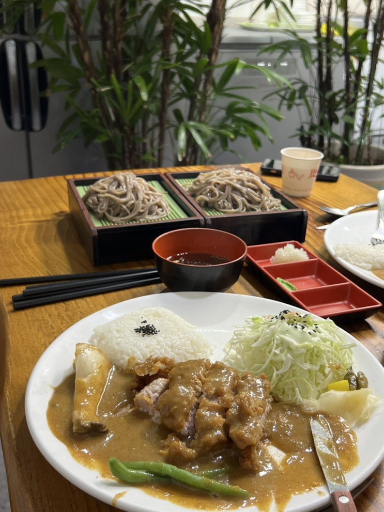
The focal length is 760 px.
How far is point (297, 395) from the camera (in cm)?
67.8
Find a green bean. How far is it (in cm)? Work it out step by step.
Position in the image: (173, 476)
Endpoints: (109, 463), (248, 493)
Span in pixels = √((248 − 109)² + (493 − 463)²) = 142 px
True span ≈ 11.2 cm
Depth = focal length × true span ÷ span in pixels = 760 × 11.2 ÷ 142 = 59.9 cm
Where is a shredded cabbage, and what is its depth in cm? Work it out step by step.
Position in the image: (291, 353)
Endpoints: (228, 343), (352, 363)
Span in pixels = √((352 − 228)² + (363 − 343)²) = 126 px
True span ≈ 11.8 cm
Depth = focal length × true span ÷ span in pixels = 760 × 11.8 ÷ 126 = 71.2 cm
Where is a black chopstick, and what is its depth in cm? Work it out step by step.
Position in the image: (80, 292)
Endpoints: (13, 305), (159, 279)
Span in pixels = √((159 − 13)² + (305 − 279)²) = 148 px
True span ≈ 16.2 cm
Depth = focal length × true span ÷ span in pixels = 760 × 16.2 ÷ 148 = 83.2 cm
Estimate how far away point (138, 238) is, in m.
0.906
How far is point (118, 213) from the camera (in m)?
0.946
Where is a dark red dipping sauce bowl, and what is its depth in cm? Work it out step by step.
Position in the image: (198, 259)
Endpoints: (155, 258), (244, 259)
Span in pixels = √((244 − 155)² + (259 − 258)²) = 89 px
True span ≈ 10.0 cm
Depth = focal length × true span ÷ span in pixels = 760 × 10.0 ÷ 89 = 85.4 cm
